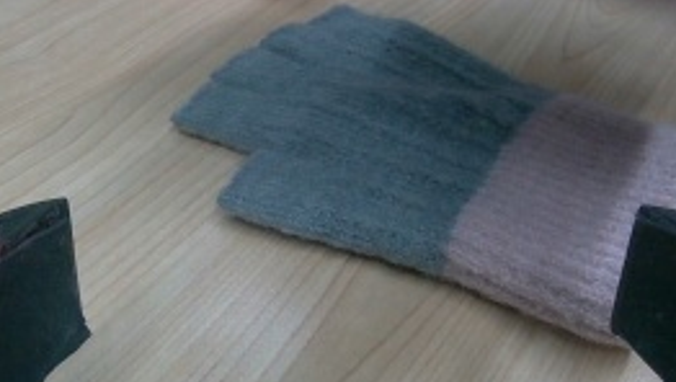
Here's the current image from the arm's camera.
Prompt: Of the spot at pixel [45, 156] and the spot at pixel [11, 249], which has the smaller depth?
Response: The spot at pixel [11, 249] is nearer the lens.

Prompt: Checking: how far is the spot at pixel [421, 158] from the spot at pixel [45, 156]?
Response: They're about 12.4 centimetres apart.

Prompt: Would the spot at pixel [607, 70] be farther from the viewpoint than the spot at pixel [579, 153]? (Y/N)
Response: Y

